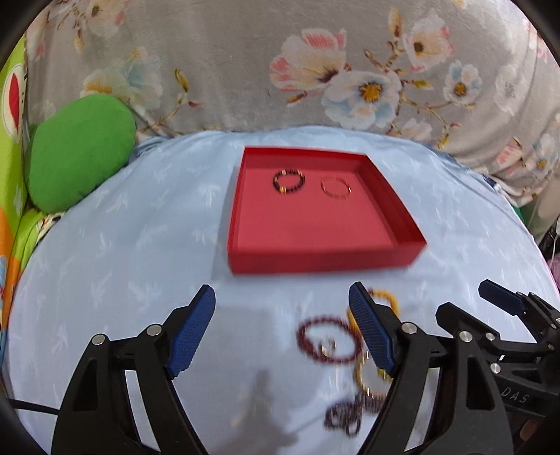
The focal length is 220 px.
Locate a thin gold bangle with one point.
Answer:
(335, 188)

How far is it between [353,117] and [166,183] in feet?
1.643

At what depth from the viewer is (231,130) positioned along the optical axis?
0.537 m

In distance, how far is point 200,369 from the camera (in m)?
0.165

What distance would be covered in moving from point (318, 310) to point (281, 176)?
0.834 feet

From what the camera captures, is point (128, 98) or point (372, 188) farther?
point (128, 98)

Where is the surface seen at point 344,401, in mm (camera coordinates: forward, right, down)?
(150, 62, 167)

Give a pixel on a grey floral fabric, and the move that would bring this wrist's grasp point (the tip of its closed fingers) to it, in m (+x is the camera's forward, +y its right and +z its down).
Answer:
(280, 70), offset (0.273, 0.000, -0.399)

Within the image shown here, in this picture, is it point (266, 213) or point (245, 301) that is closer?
point (245, 301)

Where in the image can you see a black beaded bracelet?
[289,181]

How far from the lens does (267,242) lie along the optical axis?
279 mm

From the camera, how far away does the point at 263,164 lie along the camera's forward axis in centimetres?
39.8

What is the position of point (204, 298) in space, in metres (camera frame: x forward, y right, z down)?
(0.098, -0.038, 0.035)

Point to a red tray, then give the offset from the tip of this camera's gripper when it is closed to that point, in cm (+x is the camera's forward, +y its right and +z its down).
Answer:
(326, 260), offset (9.6, 5.0, 0.1)

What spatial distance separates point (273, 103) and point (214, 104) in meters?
0.151

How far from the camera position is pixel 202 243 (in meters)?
0.270

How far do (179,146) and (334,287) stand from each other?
433mm

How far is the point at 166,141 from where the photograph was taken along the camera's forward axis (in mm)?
465

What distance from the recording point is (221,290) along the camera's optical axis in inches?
8.97

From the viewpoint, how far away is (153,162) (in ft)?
1.282

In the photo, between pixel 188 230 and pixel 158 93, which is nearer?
pixel 188 230

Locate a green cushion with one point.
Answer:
(78,153)
